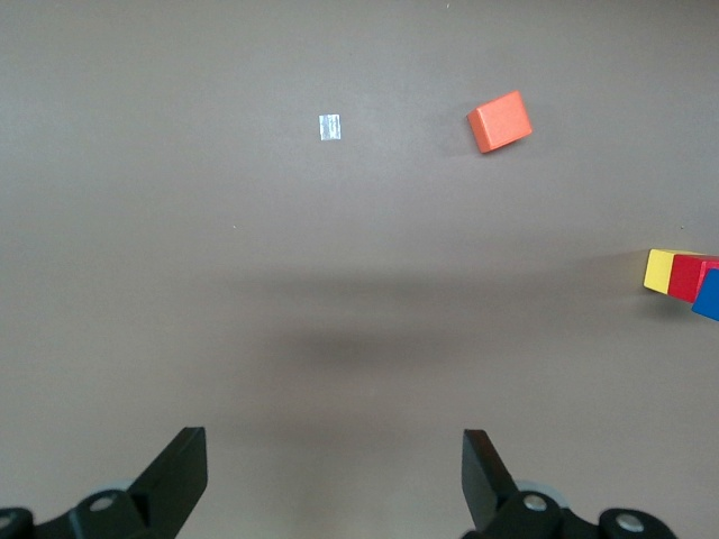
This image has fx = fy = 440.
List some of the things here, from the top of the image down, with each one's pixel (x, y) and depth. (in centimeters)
1. orange cube: [498, 122], 47.5 cm
2. silver square sticker: [329, 126], 53.1 cm
3. yellow cube: [658, 268], 52.9 cm
4. red cube: [688, 272], 47.9 cm

